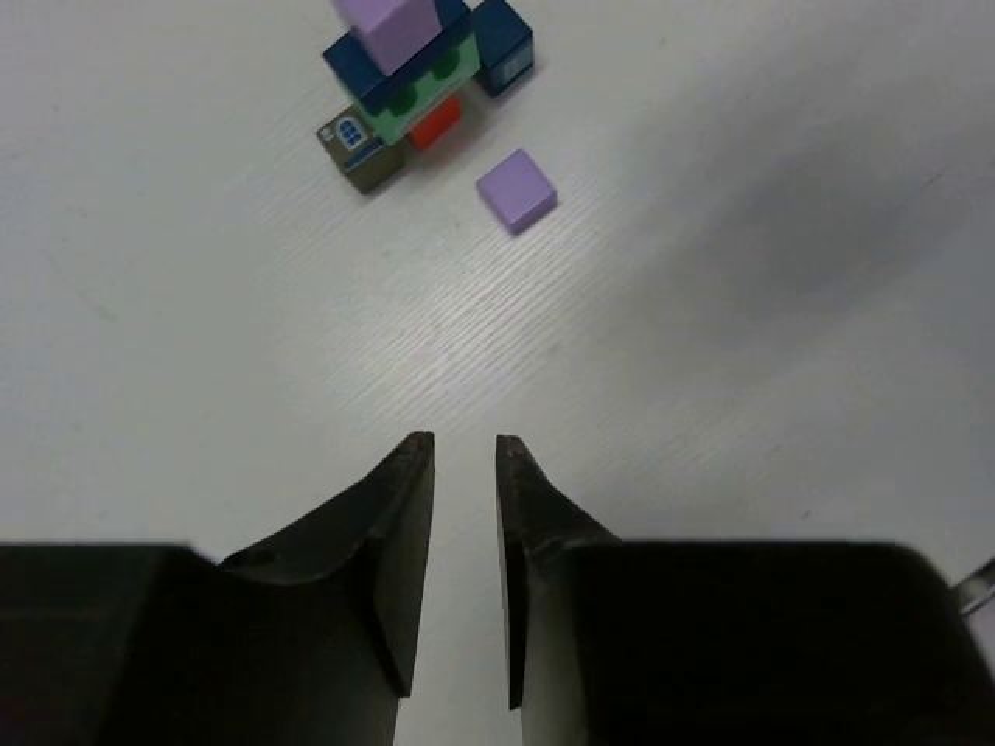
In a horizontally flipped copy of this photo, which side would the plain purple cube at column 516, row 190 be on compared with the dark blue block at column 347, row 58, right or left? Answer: left
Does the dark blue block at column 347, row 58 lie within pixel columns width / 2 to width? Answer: no
